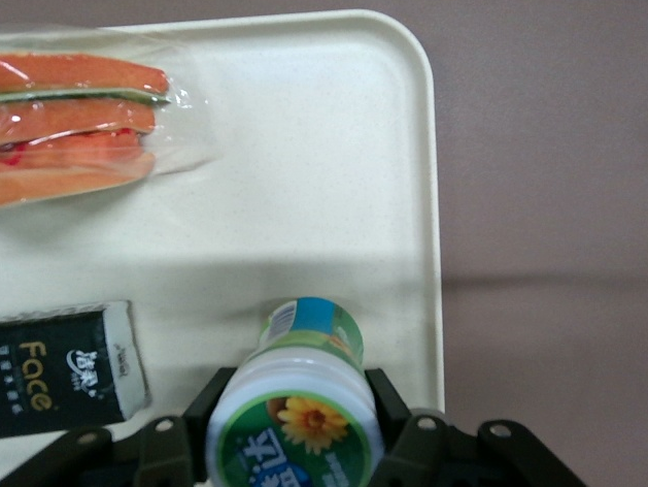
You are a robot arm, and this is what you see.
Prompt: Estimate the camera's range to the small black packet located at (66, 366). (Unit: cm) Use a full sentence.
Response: Looking through the camera, the small black packet located at (66, 366) is about 17.6 centimeters away.

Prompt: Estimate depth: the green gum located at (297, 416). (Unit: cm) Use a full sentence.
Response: The depth of the green gum located at (297, 416) is 11.6 centimeters.

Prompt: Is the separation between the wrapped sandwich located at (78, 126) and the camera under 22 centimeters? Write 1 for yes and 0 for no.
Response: 1

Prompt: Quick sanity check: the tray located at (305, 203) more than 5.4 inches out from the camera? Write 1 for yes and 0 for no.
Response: 1

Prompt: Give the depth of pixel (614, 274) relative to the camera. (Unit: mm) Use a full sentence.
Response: The estimated depth of pixel (614, 274) from the camera is 197 millimeters.

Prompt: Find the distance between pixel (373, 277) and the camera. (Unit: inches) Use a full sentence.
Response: Pixel (373, 277) is at a depth of 7.8 inches.

